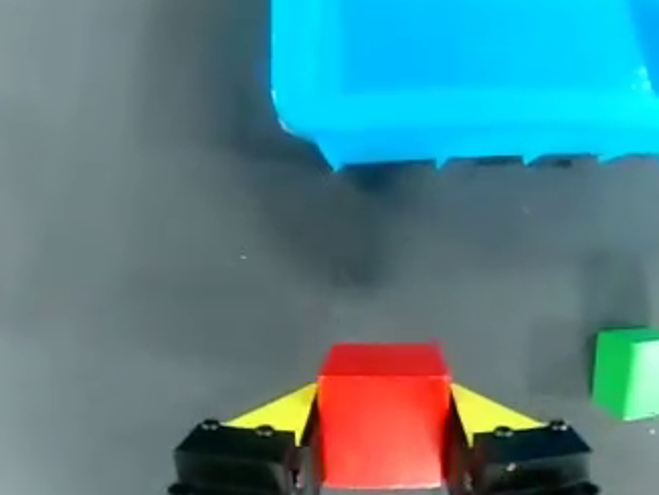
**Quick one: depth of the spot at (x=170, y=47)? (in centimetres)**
approximately 16.7 centimetres

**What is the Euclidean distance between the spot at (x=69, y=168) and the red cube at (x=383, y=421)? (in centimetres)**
approximately 17.3 centimetres

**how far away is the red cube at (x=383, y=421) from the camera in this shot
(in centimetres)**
approximately 10.1 centimetres

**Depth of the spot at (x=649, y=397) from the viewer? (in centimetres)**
approximately 11.2 centimetres

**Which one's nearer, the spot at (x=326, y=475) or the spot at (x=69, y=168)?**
the spot at (x=326, y=475)

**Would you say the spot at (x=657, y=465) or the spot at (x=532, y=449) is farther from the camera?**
the spot at (x=657, y=465)

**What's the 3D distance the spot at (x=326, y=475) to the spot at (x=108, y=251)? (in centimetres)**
approximately 12.8 centimetres

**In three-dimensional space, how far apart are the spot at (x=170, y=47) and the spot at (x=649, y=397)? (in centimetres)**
approximately 24.0 centimetres

